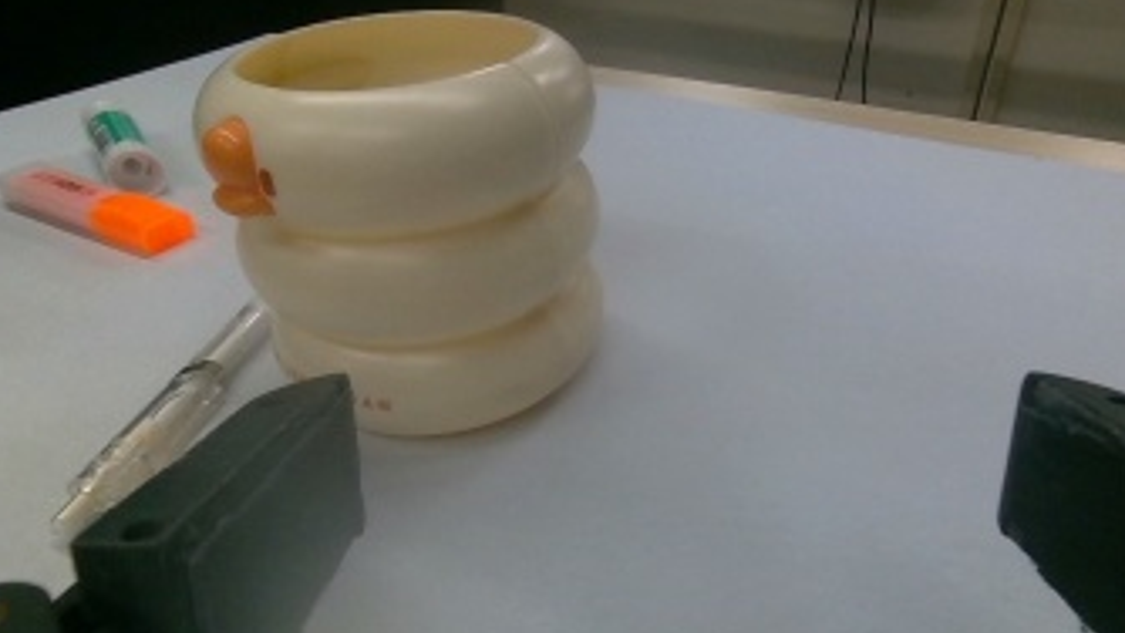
the cream holder at pixel (395, 126) width estimate = 95mm
front-most of the pen at pixel (146, 446), the cream holder at pixel (395, 126) = the cream holder
